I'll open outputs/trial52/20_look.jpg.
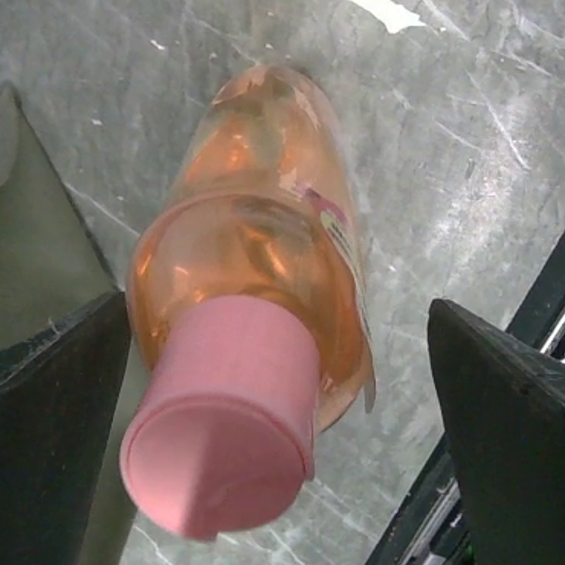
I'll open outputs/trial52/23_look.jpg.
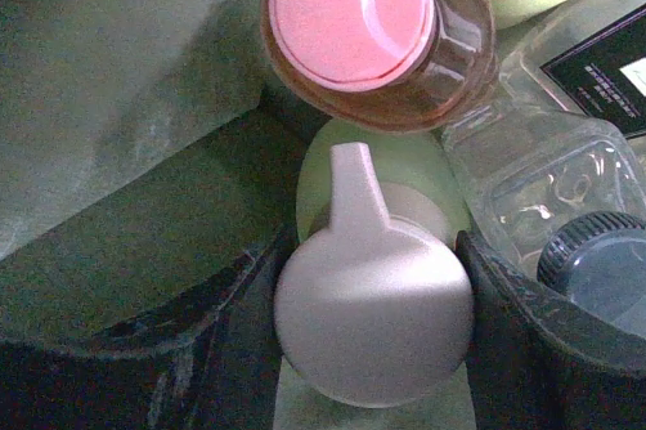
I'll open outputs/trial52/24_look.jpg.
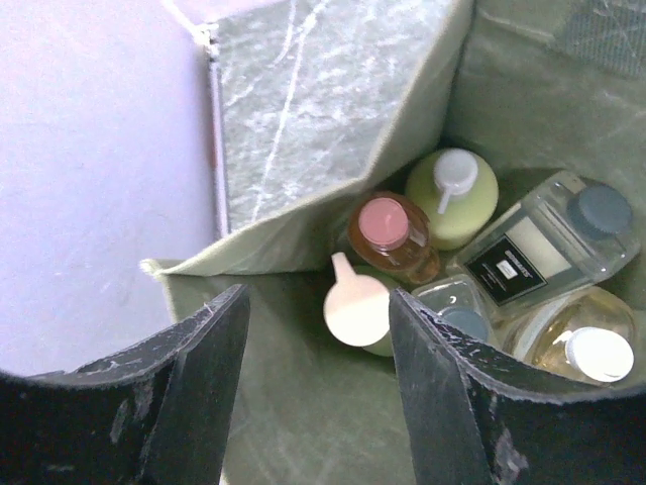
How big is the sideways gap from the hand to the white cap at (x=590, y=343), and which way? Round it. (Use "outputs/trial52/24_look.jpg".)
16 centimetres to the right.
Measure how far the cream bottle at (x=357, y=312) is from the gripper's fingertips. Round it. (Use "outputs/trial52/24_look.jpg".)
12 centimetres.
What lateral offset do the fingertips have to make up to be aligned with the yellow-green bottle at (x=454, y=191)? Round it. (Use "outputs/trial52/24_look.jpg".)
9 centimetres to the right.
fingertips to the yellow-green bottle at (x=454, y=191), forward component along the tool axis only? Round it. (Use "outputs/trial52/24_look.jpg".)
13 centimetres.
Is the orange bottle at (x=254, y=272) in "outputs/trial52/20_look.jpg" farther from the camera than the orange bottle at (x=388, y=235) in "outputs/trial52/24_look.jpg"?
Nope.
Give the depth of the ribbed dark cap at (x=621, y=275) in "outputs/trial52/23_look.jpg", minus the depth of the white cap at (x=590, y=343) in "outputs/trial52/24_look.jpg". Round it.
-12 centimetres.
